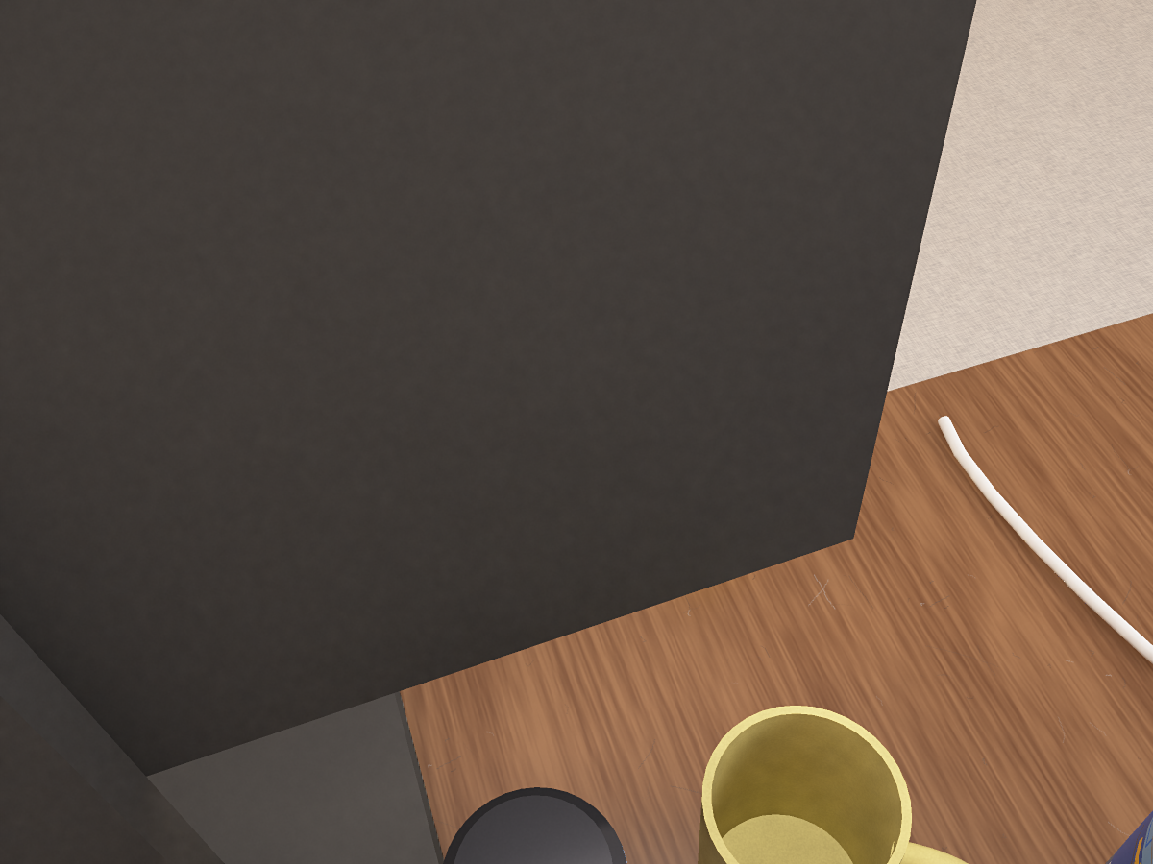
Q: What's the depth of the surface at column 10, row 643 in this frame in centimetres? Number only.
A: 29.2
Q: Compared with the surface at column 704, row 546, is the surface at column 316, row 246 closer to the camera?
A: Yes.
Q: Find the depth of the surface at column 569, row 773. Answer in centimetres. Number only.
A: 46.5
